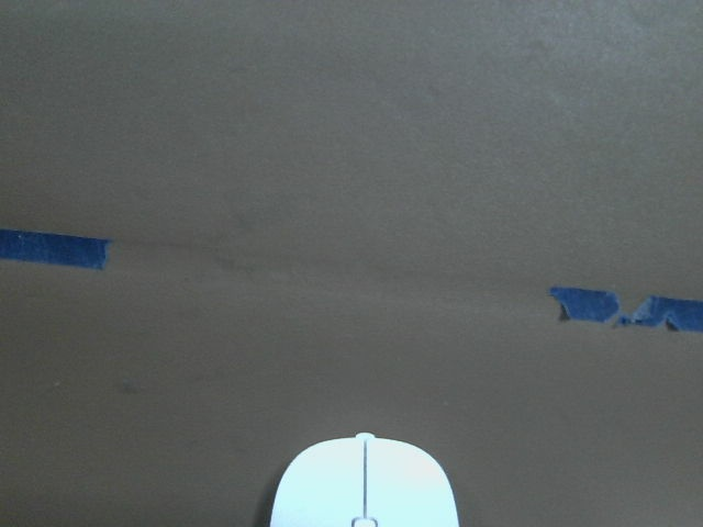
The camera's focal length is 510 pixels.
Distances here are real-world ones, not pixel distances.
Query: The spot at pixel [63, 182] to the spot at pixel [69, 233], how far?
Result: around 0.016 meters
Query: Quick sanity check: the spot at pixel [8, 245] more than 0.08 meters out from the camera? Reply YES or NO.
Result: YES
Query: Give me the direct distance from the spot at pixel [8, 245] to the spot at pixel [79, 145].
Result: around 0.041 meters
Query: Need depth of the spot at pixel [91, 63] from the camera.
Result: around 0.164 meters
